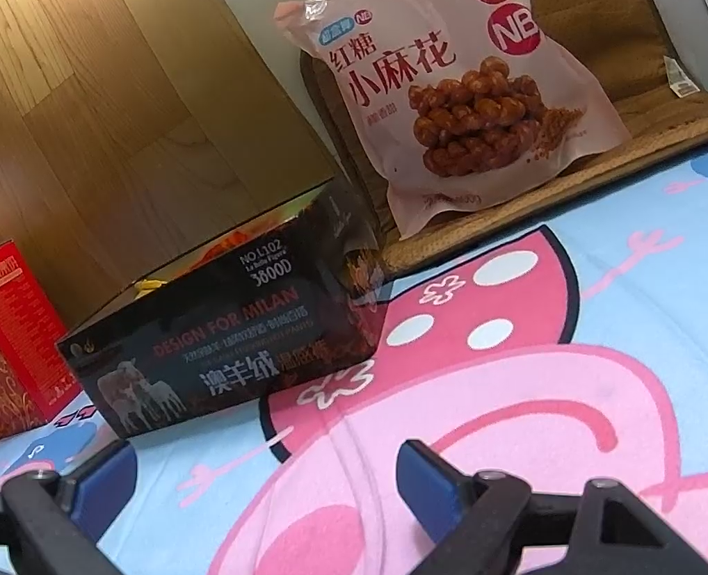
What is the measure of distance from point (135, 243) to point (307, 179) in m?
0.20

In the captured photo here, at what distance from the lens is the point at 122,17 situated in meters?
0.43

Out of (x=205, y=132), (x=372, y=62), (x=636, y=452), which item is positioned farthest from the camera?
(x=205, y=132)

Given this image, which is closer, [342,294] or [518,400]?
[518,400]

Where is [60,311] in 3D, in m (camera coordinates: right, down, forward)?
(-0.357, 0.024, 0.563)

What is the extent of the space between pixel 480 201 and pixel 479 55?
112 millimetres

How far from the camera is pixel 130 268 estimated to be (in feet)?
1.76

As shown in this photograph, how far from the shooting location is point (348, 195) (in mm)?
345

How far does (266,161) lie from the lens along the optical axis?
0.49 m

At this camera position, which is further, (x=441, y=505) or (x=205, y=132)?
(x=205, y=132)

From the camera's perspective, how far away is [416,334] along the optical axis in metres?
0.27

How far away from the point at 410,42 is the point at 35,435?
498 mm

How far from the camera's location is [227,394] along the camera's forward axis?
29.2cm

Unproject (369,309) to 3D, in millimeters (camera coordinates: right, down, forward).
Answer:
(9, 12, 287)

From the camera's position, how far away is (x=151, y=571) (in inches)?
7.01

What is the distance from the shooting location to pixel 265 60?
0.45 meters

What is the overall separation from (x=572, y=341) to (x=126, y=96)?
1.498 feet
